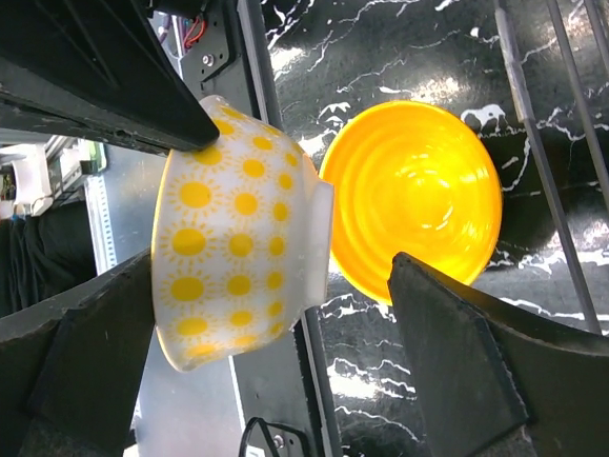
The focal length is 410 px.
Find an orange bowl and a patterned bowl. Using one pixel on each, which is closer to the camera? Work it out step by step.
Orange bowl: at (413, 177), depth: about 29.0 cm
Patterned bowl: at (240, 249), depth: about 14.1 cm
Compare the depths: 14.1 < 29.0
Closer to the camera: patterned bowl
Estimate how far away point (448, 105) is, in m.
0.293
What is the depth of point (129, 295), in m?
0.117
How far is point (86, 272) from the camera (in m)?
1.034
